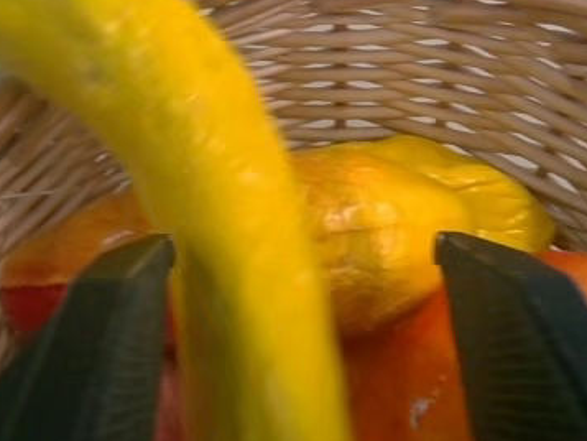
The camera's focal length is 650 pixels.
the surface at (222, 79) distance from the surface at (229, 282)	35mm
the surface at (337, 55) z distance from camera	196mm
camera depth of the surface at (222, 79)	110mm
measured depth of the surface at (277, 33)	187mm
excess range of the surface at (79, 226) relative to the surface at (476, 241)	64mm
